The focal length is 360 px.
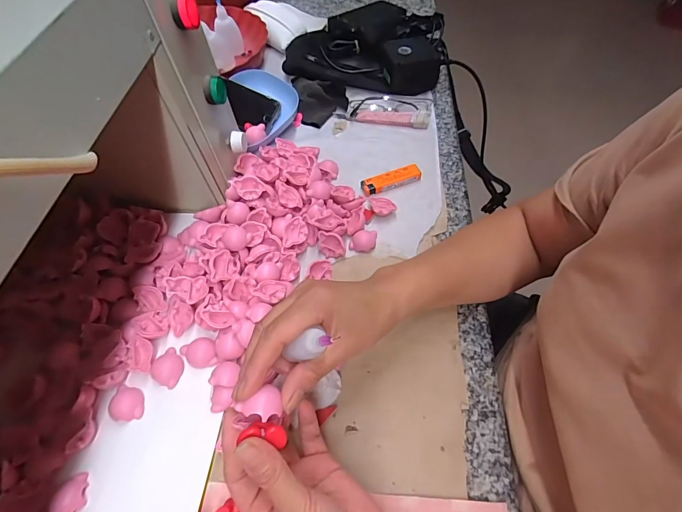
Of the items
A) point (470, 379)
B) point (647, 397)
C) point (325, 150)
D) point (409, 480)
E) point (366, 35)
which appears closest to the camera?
point (647, 397)

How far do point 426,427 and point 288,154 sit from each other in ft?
1.26

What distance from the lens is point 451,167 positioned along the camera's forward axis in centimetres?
50.0

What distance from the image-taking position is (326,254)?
1.419ft

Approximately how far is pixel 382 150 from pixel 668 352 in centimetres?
41.0

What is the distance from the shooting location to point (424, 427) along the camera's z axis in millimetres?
334

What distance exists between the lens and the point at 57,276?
0.39 m

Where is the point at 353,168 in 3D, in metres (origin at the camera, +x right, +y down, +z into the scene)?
(0.019, -0.126, 0.512)

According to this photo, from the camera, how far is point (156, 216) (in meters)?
0.44

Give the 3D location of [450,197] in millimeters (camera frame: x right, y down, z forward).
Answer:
(147, -78, 473)

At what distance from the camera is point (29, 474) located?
0.31 metres

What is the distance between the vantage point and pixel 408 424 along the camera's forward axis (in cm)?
33.7

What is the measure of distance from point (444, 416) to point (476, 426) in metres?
0.03

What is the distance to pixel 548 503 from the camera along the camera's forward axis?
0.29 m

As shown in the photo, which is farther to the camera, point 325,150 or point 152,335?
point 325,150

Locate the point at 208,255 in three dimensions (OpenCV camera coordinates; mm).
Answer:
(-140, -2, 391)

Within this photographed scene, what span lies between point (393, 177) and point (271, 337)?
11.99 inches

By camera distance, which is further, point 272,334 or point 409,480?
point 409,480

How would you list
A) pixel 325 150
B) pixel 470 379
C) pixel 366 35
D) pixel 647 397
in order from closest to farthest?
pixel 647 397 < pixel 470 379 < pixel 325 150 < pixel 366 35

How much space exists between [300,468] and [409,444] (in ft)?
0.34

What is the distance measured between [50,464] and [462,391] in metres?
0.36

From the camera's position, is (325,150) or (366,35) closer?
(325,150)

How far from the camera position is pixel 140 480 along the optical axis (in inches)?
12.91
